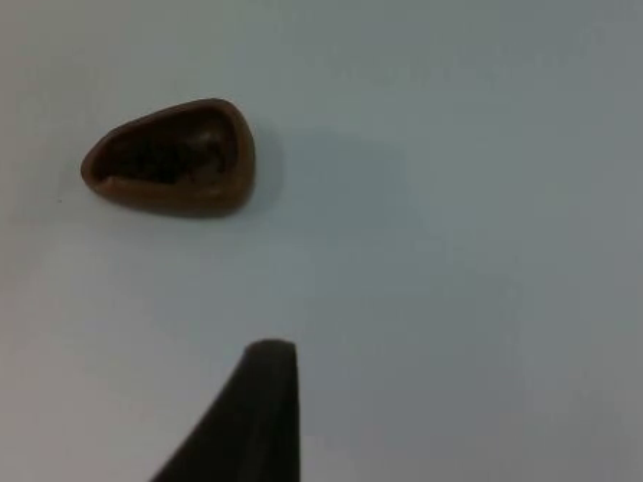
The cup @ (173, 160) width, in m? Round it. About 0.09 meters, judging by the image.
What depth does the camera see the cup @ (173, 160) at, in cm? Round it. That's 50 centimeters.
